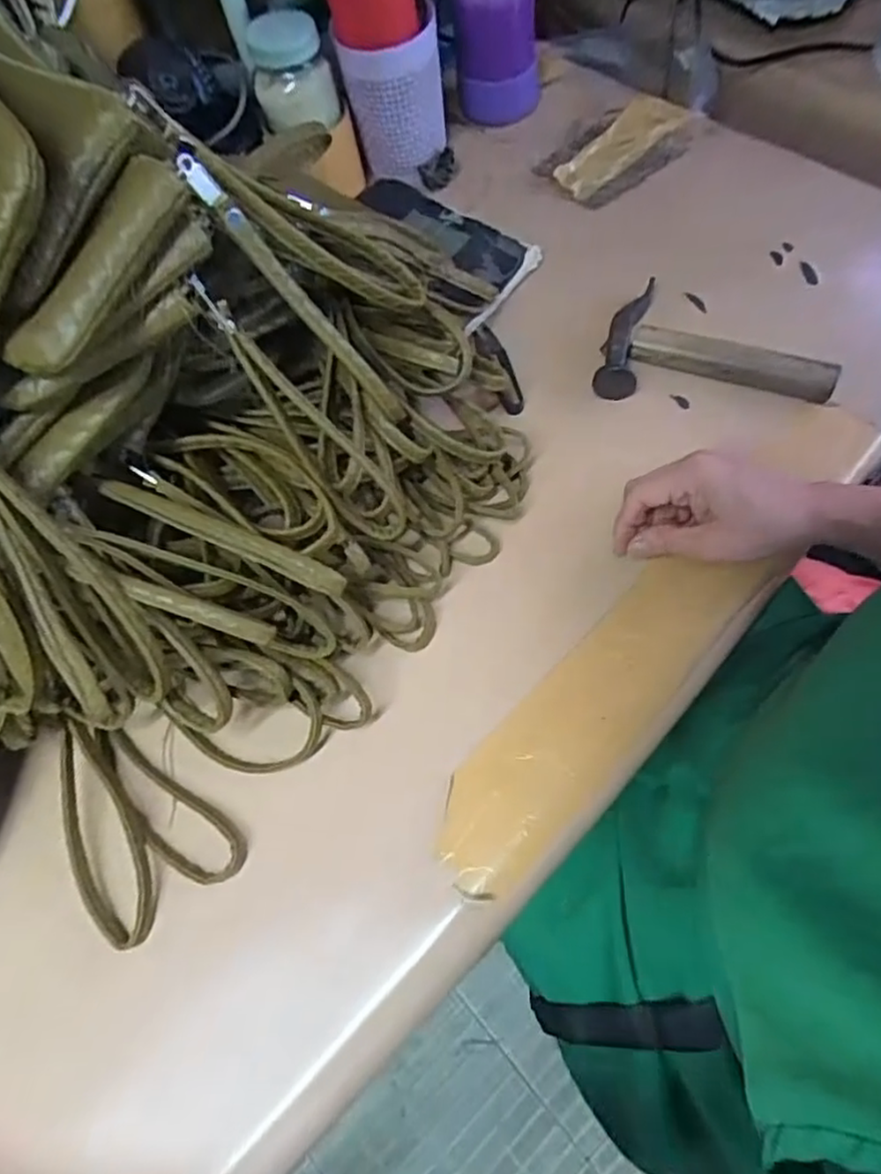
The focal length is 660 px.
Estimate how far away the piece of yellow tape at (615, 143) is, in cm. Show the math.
Opposite edges: (558, 186), (680, 106)
Real span ≈ 14.3 cm
Span in the image = √((680 - 558)² + (186 - 106)²) = 146 px
Depth = focal length × real span / span in the image = 660 × 14.3 / 146 = 64.6 cm
